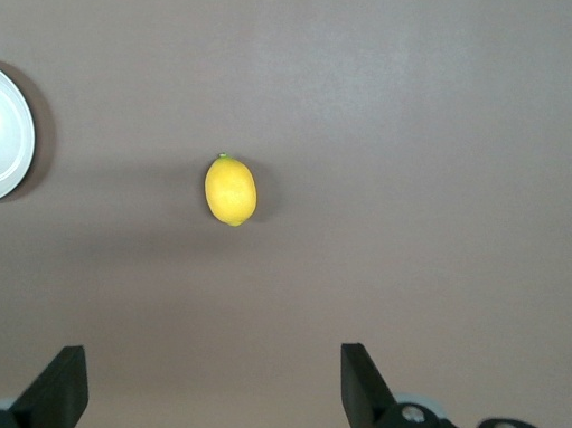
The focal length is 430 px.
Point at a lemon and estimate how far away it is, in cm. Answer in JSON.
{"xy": [230, 179], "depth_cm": 53.1}
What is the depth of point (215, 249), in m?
0.598
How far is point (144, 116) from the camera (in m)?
0.574
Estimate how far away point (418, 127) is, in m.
0.552
